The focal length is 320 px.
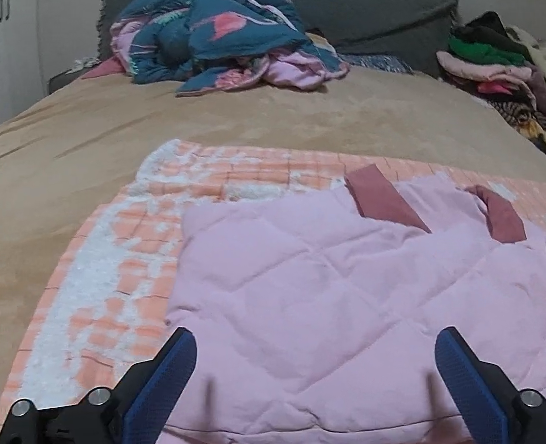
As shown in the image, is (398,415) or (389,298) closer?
(398,415)

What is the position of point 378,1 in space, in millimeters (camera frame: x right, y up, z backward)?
(548, 1284, -1405)

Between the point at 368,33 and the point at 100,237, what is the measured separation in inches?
68.82

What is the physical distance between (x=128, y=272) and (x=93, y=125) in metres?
0.574

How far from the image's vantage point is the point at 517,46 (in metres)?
1.105

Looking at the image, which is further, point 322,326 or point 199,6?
point 199,6

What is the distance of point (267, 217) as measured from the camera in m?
0.231

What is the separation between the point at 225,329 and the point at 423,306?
0.384ft

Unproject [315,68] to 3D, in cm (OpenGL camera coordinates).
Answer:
(11.5, 45.8, -85.1)

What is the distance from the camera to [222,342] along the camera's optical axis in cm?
15.9

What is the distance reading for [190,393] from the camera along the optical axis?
0.139 metres

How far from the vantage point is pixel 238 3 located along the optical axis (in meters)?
1.005

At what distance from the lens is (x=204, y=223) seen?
0.234 metres

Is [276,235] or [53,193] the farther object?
[53,193]

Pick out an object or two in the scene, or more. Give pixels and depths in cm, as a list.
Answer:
- pale pink quilted jacket (314, 291): 17.9 cm

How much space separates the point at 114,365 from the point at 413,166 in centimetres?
50.4

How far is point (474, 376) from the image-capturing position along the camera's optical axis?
6.9cm

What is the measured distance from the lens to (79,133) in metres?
0.625
